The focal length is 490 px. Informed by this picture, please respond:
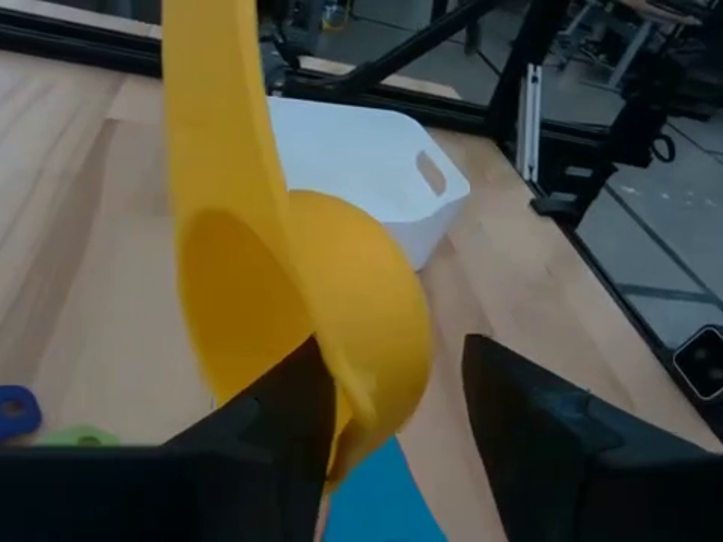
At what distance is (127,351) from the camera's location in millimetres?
271

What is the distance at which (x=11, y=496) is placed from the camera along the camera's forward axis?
35mm

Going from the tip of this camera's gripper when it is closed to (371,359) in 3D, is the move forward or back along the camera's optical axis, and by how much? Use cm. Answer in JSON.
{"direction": "back", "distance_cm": 1.8}

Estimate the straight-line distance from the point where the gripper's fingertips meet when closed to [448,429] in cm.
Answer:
19.7

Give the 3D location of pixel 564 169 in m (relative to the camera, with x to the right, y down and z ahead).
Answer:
(0.303, -0.152, 0.726)

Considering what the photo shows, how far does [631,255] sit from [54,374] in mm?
2622

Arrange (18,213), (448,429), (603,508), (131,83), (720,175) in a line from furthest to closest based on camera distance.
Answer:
(720,175) > (131,83) > (18,213) > (448,429) > (603,508)

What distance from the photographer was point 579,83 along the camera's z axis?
372.1cm

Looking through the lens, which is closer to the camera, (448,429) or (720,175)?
(448,429)

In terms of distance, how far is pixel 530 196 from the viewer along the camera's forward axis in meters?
0.573

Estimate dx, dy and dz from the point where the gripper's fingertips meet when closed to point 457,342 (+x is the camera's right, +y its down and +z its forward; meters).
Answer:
(0.058, 0.031, 0.240)

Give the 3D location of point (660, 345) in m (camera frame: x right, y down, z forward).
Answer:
(0.251, 0.063, 0.404)

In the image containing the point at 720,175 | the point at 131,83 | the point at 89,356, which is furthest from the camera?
the point at 720,175

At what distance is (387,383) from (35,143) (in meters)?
0.422

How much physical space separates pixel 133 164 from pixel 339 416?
384mm

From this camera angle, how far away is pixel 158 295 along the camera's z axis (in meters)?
0.308

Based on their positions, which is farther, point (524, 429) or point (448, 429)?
point (448, 429)

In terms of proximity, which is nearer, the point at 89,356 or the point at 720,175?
the point at 89,356

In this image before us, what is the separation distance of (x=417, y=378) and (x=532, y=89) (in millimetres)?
614

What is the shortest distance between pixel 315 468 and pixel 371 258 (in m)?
0.040

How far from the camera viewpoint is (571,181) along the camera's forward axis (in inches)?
29.23

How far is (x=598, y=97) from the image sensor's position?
3528 millimetres

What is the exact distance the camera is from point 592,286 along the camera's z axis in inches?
17.93

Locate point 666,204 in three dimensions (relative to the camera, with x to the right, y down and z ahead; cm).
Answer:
(192.5, -42.3, 304.8)

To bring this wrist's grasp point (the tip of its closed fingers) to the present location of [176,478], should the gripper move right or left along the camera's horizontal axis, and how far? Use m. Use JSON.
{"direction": "left", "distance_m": 0.024}

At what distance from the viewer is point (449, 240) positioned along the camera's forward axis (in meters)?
0.451

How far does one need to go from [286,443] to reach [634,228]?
3018mm
